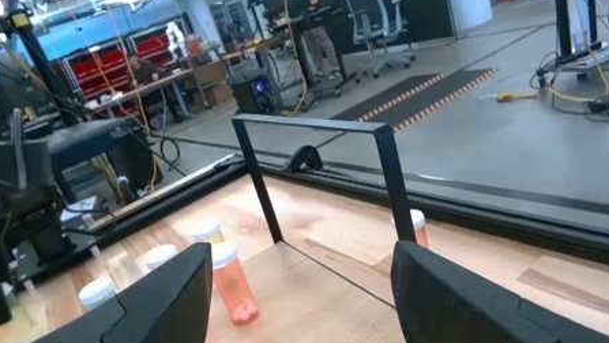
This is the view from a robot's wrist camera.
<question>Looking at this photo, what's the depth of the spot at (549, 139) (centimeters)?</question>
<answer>Roughly 235.1 centimeters</answer>
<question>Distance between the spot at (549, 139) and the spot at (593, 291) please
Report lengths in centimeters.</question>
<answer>Roughly 225.6 centimeters</answer>
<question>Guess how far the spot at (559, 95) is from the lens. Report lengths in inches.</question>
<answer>Roughly 108.5 inches</answer>
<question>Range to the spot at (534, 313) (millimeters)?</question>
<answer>Roughly 72 millimeters</answer>
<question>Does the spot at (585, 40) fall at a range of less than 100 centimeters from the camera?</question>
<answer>No</answer>
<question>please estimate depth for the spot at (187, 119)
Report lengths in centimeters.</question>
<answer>Roughly 502.2 centimeters</answer>
